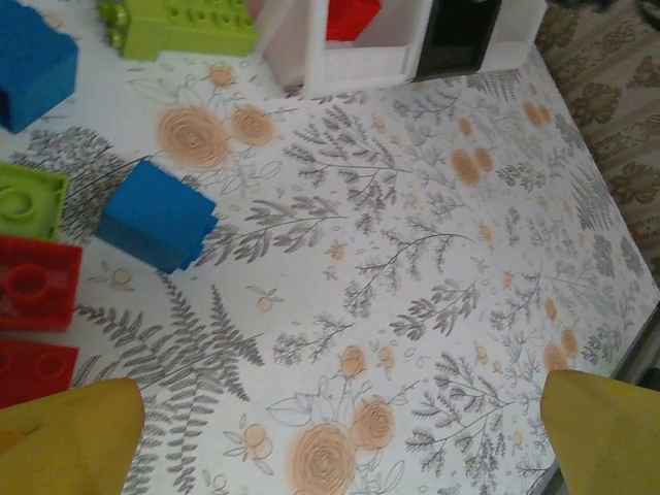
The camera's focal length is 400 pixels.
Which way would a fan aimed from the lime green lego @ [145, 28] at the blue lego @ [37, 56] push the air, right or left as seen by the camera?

left

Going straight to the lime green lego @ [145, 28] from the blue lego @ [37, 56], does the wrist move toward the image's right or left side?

right

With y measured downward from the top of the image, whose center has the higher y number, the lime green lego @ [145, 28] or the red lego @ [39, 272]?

the red lego

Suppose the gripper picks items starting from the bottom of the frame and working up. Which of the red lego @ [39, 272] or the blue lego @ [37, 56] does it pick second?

the blue lego

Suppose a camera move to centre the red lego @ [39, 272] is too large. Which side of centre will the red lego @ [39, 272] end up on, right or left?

right

